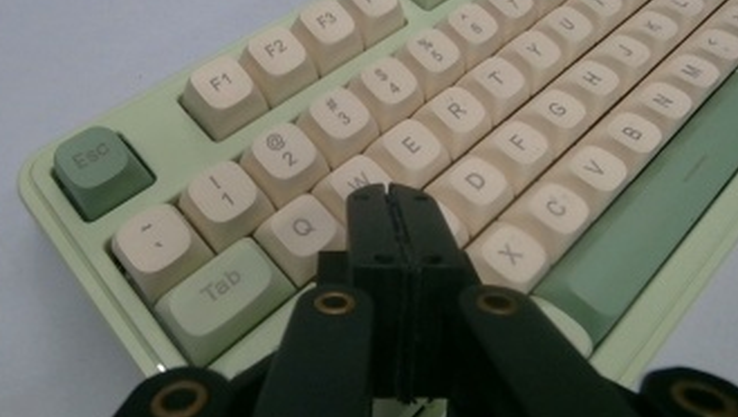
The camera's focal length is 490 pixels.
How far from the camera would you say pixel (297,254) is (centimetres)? About 11 centimetres
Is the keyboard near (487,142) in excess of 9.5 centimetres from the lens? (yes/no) Yes
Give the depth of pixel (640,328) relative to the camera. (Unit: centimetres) About 12 centimetres
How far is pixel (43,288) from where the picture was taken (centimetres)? About 13 centimetres
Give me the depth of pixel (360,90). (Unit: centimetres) About 14 centimetres
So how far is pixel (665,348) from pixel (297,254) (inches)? About 4 inches
